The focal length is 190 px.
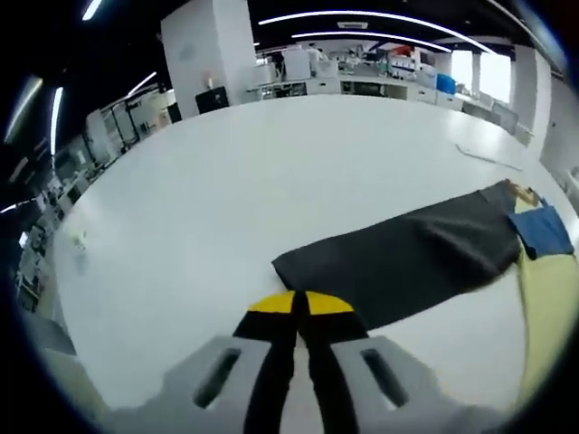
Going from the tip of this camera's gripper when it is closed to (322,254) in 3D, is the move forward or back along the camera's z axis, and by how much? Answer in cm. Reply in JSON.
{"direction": "forward", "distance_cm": 5.2}

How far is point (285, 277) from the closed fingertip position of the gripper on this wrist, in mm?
37

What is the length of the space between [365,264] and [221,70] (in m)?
2.60

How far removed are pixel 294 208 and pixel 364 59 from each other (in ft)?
21.46

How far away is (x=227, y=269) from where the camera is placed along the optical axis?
176mm

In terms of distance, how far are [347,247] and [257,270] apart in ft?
0.29

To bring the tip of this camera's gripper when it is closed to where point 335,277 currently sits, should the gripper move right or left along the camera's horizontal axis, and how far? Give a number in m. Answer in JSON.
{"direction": "right", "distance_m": 0.035}

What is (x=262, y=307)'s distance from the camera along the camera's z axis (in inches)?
3.47

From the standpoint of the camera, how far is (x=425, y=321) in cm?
11.1

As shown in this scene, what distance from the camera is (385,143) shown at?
1.128ft

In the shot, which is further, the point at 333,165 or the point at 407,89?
the point at 407,89

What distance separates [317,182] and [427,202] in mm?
155

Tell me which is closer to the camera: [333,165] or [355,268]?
[355,268]

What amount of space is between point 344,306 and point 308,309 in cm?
1.9

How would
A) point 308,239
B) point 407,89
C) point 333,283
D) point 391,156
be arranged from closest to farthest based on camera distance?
1. point 333,283
2. point 308,239
3. point 391,156
4. point 407,89

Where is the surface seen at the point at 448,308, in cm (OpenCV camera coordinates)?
(13.1, 8.4, 11.1)

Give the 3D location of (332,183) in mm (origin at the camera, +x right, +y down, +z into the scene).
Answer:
(47, -39, 257)

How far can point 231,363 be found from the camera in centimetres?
4.9

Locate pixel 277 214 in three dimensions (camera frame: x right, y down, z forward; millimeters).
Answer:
(-25, 2, 226)

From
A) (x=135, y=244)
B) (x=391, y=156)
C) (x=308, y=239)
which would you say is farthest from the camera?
(x=391, y=156)

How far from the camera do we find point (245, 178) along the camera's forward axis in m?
0.30

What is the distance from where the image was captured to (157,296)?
153 millimetres

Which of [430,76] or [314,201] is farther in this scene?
[430,76]

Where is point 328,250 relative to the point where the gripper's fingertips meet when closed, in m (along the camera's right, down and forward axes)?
(0.032, -0.014, 0.054)

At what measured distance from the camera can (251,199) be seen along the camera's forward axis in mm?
255

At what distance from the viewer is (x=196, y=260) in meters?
0.19

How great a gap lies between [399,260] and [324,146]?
0.874 feet
